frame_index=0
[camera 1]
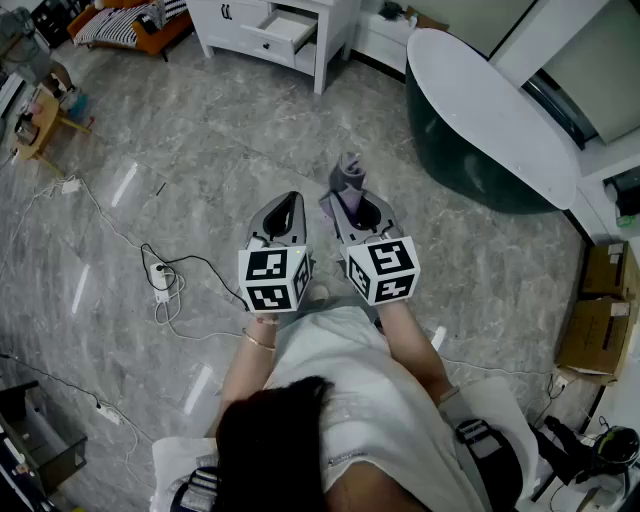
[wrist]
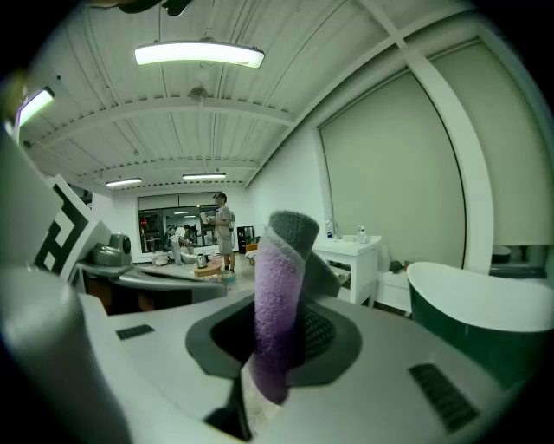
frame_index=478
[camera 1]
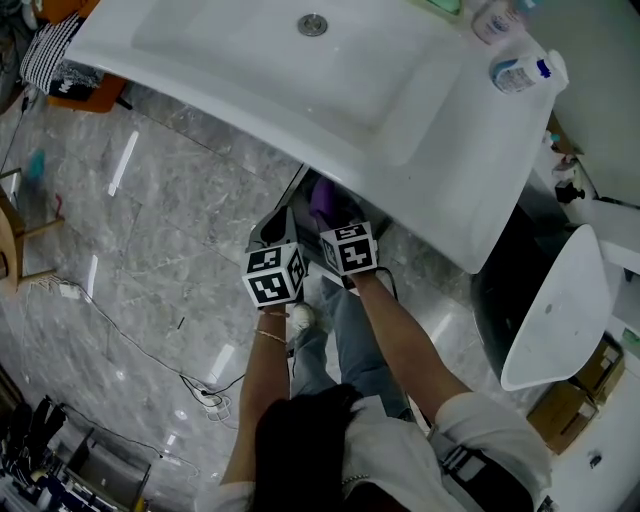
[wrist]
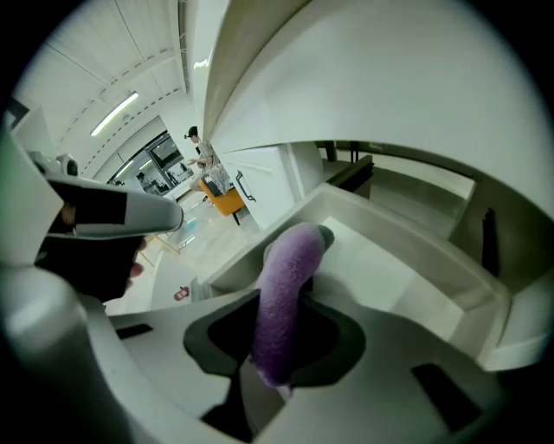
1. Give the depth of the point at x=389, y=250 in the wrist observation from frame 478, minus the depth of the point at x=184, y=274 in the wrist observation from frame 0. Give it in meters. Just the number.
-2.52
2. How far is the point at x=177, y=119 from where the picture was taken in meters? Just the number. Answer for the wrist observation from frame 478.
2.50
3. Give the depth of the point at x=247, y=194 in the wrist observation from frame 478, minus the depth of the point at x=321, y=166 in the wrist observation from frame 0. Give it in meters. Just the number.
-1.35
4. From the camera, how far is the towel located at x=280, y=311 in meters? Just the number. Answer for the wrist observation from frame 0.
0.07
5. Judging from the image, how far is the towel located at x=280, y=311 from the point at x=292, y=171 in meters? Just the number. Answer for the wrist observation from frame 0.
2.59
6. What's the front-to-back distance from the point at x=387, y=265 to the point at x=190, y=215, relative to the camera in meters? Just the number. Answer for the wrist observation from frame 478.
1.99
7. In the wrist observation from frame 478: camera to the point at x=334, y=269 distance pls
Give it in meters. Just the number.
0.16
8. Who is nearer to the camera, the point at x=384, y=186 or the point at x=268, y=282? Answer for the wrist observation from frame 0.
point at x=268, y=282
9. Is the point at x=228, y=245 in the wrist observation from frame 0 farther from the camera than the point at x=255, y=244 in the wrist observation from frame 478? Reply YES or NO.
YES
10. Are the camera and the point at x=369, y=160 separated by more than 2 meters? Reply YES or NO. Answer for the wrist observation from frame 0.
NO
